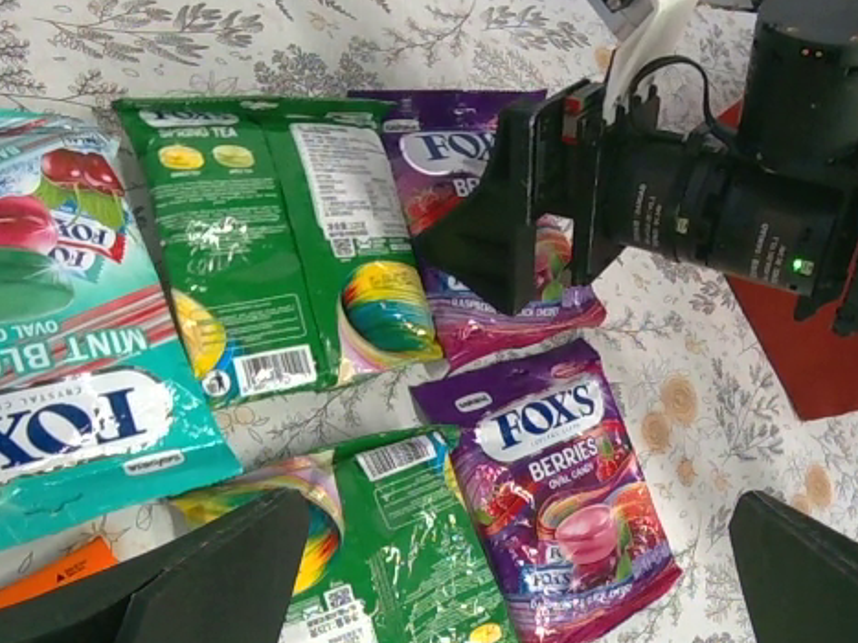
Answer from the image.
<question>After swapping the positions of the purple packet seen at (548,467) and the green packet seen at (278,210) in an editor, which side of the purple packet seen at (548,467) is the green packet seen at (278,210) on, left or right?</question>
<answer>Right</answer>
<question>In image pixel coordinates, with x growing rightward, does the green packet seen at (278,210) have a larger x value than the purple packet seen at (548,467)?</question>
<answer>No</answer>
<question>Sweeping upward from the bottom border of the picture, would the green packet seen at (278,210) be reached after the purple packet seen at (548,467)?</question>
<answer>Yes</answer>
